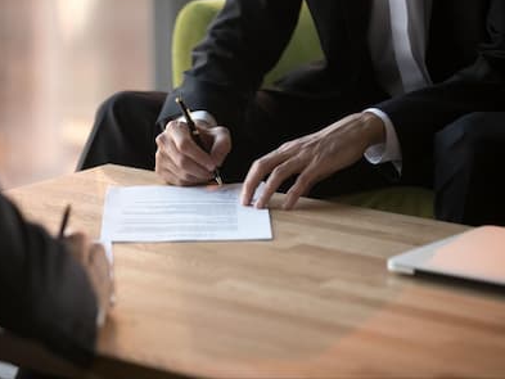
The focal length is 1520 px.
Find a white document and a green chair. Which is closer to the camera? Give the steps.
White document: at (181, 215), depth ≈ 187.0 cm
Green chair: at (291, 57), depth ≈ 262.7 cm
Compare the depths: 187.0 < 262.7
Answer: white document
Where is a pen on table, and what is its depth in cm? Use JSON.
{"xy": [195, 134], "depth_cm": 206.0}
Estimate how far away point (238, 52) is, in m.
2.400
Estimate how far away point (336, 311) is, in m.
1.569
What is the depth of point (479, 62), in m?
2.242
